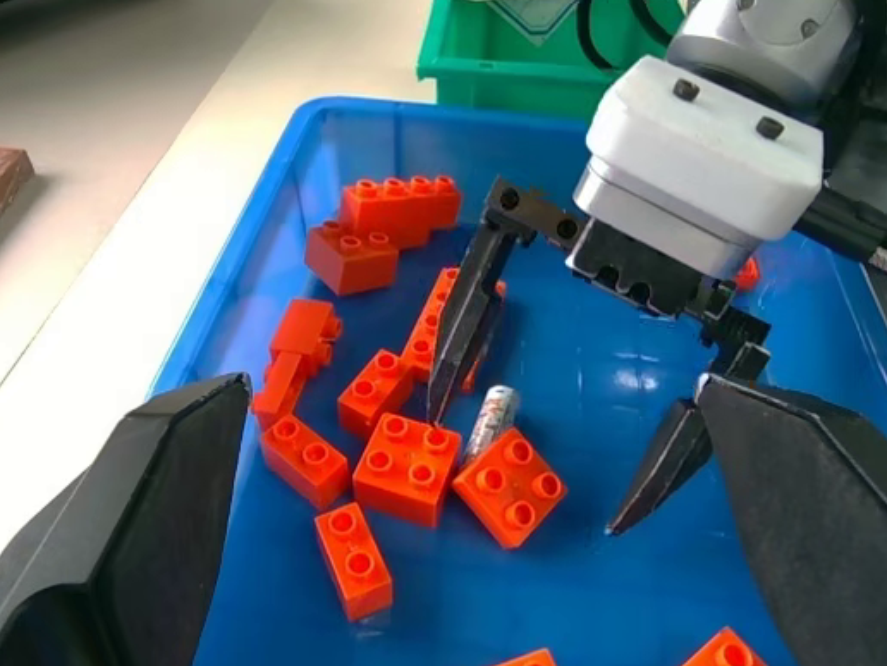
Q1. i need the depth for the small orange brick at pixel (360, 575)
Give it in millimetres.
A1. 186 millimetres.

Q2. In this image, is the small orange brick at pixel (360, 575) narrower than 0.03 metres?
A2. Yes.

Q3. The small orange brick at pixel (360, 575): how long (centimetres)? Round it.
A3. 3 centimetres.

